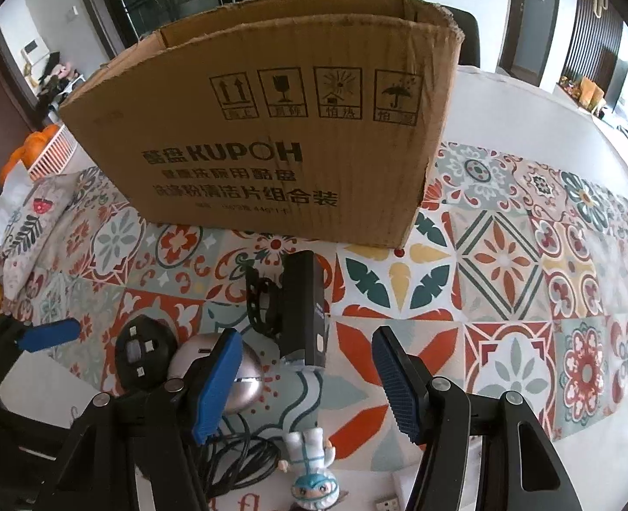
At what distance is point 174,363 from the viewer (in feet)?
0.442

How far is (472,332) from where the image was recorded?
5.92 inches

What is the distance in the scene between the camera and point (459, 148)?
234 mm

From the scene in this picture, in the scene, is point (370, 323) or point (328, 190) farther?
point (370, 323)

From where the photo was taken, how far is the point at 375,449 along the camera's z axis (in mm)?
124

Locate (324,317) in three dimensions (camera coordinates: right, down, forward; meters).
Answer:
(0.007, 0.039, 0.167)

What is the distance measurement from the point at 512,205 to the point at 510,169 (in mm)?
56

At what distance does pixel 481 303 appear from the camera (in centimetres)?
15.9

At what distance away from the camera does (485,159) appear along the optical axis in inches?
8.86

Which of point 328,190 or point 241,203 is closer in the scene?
point 328,190

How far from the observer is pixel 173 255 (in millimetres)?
203

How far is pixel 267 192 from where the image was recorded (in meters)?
0.150

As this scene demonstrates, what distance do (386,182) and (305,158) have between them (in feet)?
0.132

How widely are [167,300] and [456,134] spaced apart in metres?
0.328

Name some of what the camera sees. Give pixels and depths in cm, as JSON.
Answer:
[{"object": "round black gadget", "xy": [139, 352], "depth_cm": 13.9}, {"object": "cardboard box", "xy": [275, 139], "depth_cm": 11.1}]

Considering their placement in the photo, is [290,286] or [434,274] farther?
[434,274]

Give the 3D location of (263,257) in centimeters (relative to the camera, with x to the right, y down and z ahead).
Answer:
(-3.7, 0.1, 19.3)

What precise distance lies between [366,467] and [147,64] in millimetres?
235
